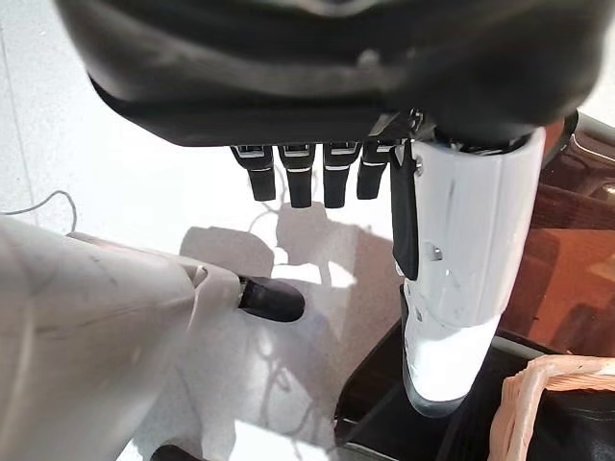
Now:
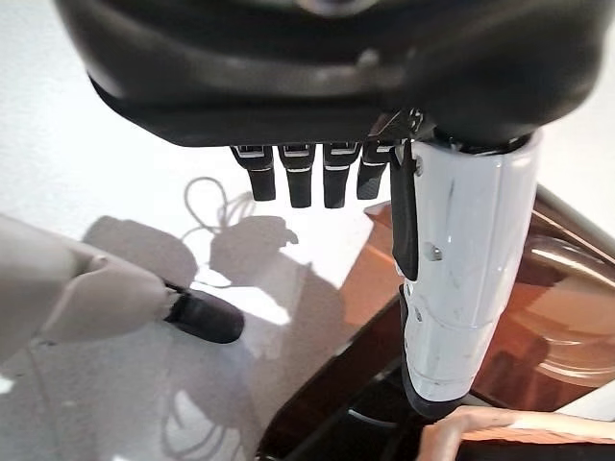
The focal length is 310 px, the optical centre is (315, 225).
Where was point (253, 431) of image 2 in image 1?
[328, 398]
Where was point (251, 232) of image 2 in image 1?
[298, 216]
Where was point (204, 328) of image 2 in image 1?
[269, 310]
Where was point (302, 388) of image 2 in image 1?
[367, 357]
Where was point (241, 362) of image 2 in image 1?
[308, 337]
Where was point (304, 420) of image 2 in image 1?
[373, 386]
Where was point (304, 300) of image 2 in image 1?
[358, 274]
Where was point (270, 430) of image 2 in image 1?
[343, 396]
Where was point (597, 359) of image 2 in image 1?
out of view
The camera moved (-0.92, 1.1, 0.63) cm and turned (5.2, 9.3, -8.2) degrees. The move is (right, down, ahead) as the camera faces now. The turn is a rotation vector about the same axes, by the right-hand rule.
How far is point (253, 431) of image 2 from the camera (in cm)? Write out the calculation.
Match in image 1: (328, 398)
Lens distortion: small
Without the rotation = (328, 398) rotated by (-5.2, -9.3, 8.2) degrees = (248, 436)
Parallax in x = 248 - 253 = -5 px, too small to triangulate
Estimated depth ~ 46.9 cm
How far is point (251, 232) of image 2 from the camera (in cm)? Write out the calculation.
Match in image 1: (298, 216)
Lens distortion: small
Without the rotation = (298, 216) rotated by (-5.2, -9.3, 8.2) degrees = (246, 238)
Parallax in y = 238 - 232 = 6 px, too small to triangulate
Estimated depth ~ 54.1 cm
